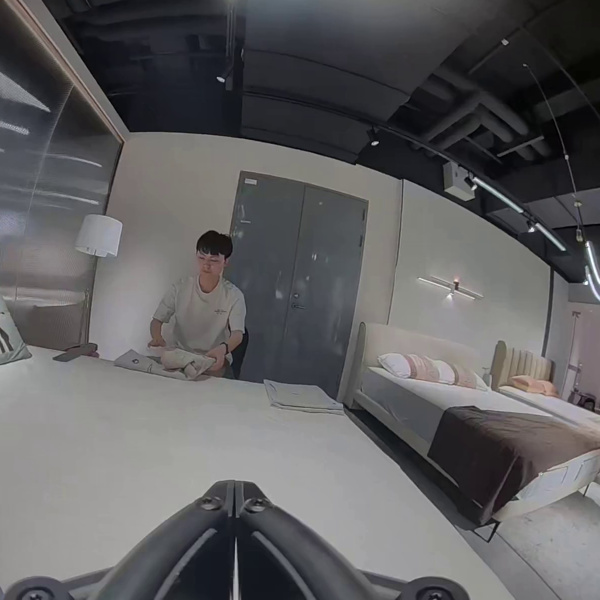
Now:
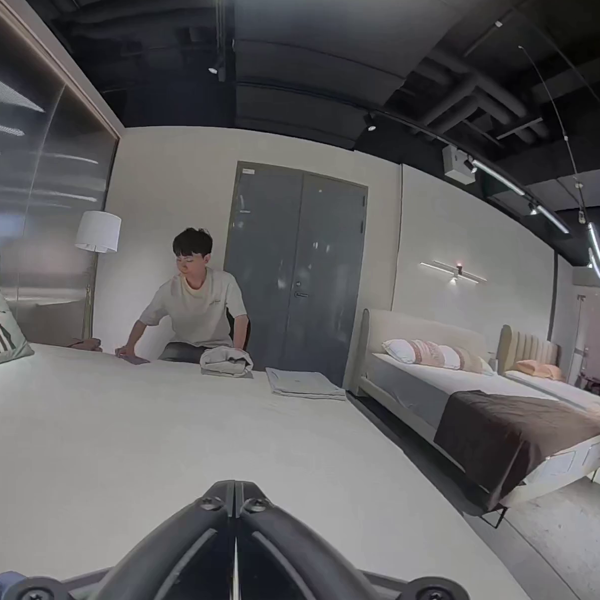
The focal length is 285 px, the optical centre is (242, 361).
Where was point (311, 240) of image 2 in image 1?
[310, 252]
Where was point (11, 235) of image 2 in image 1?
[12, 234]
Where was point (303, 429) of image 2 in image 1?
[302, 443]
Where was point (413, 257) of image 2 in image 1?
[410, 272]
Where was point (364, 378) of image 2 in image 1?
[359, 391]
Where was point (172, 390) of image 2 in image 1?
[171, 400]
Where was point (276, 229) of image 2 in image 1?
[276, 240]
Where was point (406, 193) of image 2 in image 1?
[405, 208]
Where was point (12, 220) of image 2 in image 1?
[14, 219]
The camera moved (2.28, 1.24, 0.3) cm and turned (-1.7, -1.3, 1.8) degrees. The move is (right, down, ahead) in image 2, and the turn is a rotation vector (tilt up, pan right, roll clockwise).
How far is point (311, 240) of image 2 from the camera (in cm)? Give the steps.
In image 1: (310, 252)
Lens distortion: too large to triangulate
Estimated depth ≈ 270.9 cm
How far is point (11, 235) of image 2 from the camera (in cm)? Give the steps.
In image 1: (12, 234)
Lens distortion: too large to triangulate
Estimated depth ≈ 135.9 cm
